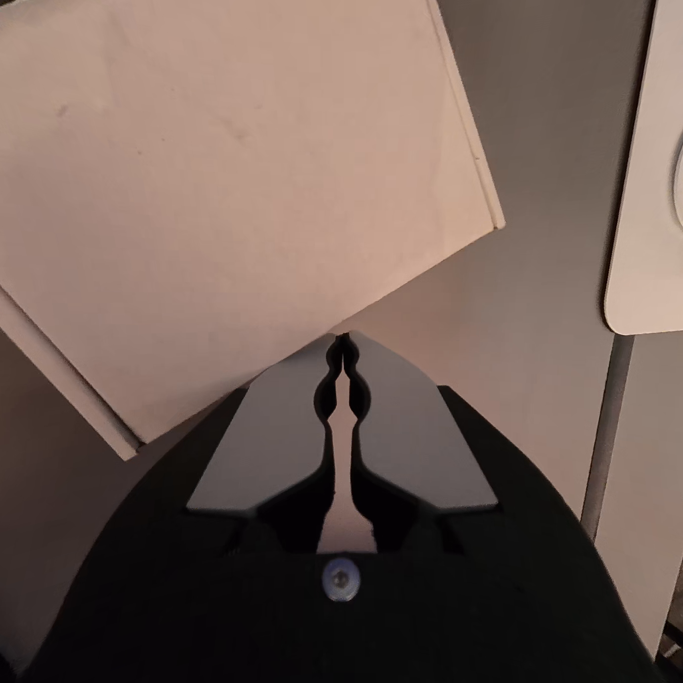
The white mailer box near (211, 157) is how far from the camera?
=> 0.091 metres
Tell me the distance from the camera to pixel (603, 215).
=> 0.215 metres
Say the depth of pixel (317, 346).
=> 0.117 metres
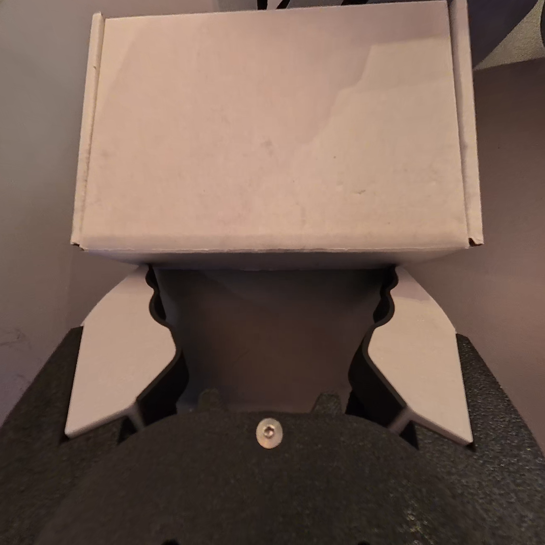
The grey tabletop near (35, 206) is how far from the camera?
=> 0.148 metres
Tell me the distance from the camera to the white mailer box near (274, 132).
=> 0.090 metres
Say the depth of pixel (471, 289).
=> 0.133 metres
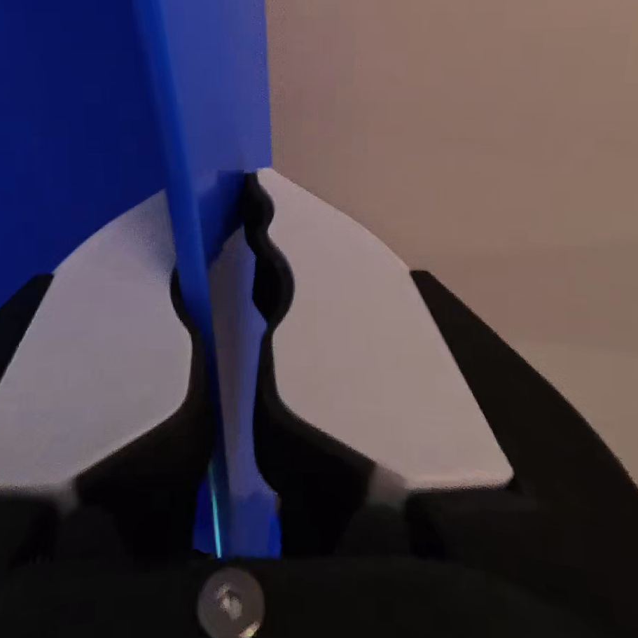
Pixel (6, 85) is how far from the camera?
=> 0.170 metres
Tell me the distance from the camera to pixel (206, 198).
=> 0.095 metres
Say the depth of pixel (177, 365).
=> 0.079 metres
